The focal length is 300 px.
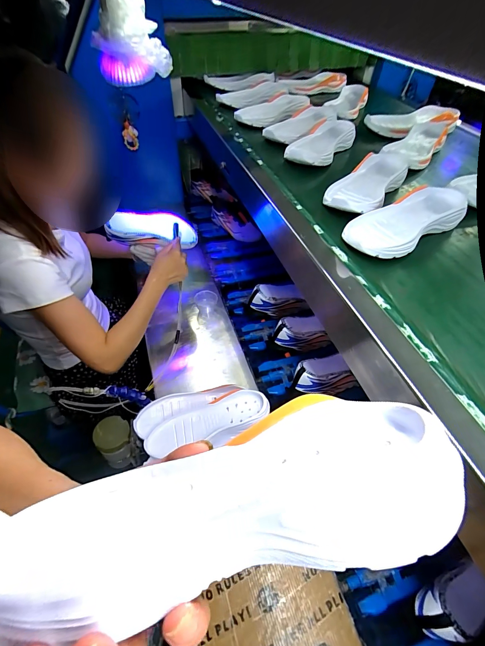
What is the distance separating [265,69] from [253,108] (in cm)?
29.6

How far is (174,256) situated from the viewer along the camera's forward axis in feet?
2.324

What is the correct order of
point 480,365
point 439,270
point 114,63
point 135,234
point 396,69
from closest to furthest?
point 480,365
point 439,270
point 114,63
point 135,234
point 396,69

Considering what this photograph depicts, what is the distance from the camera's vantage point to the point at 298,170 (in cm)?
68.5

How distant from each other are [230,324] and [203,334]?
7.7 cm

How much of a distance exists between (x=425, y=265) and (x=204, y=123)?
0.930 meters

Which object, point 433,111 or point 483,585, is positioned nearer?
point 483,585

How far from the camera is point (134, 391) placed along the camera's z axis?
1.993 feet

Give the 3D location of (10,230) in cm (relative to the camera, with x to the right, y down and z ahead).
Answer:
(-41.5, -16.6, 54.4)

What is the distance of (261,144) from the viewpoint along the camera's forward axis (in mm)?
809

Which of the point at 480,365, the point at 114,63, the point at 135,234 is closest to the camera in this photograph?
the point at 480,365

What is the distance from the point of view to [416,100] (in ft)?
3.867

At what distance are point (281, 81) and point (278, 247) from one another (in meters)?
0.621

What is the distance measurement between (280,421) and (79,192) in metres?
0.917

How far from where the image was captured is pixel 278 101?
0.892m

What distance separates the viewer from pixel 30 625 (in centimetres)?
12.2

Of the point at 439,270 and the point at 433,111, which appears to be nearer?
the point at 439,270

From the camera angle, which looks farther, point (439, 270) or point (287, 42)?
point (287, 42)

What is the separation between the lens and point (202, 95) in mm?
1104

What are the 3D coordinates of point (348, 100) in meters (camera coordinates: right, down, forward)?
(0.323, -0.678, 0.926)

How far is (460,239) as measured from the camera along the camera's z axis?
1.641 feet

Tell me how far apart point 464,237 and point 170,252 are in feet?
1.896

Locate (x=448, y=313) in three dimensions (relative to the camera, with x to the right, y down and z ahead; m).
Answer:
(0.257, -0.012, 0.380)
